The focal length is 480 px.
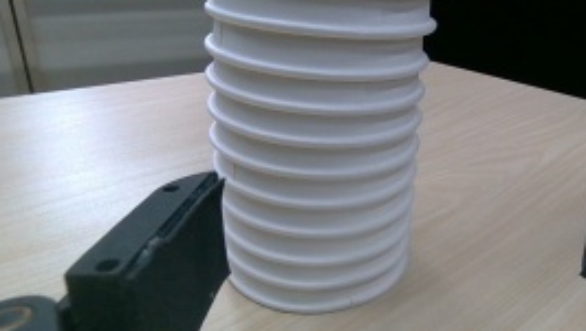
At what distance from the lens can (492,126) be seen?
15.72 inches

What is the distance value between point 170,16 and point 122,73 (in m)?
0.240

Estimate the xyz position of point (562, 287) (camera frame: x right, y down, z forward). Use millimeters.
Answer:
(123, 56, 203)

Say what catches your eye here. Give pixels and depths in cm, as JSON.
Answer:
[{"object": "lowest cups", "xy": [318, 268], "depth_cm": 18.5}]

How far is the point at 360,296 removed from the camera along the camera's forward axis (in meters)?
0.195

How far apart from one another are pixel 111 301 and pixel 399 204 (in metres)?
0.140

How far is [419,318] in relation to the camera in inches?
7.47

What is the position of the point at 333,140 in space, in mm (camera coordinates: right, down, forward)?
(14, -9, 164)

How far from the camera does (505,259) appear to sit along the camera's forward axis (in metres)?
0.224

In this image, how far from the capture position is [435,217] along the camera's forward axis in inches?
10.29

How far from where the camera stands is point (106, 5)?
4.908 feet

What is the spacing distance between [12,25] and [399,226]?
1.475m

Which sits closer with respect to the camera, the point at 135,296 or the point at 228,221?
the point at 135,296

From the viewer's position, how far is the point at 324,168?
0.555 feet

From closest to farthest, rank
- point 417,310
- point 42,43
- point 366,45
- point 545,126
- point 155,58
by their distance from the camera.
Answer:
point 366,45 < point 417,310 < point 545,126 < point 42,43 < point 155,58

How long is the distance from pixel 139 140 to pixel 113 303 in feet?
1.029

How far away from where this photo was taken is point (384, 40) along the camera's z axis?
0.511 ft

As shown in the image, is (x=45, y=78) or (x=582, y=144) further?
(x=45, y=78)
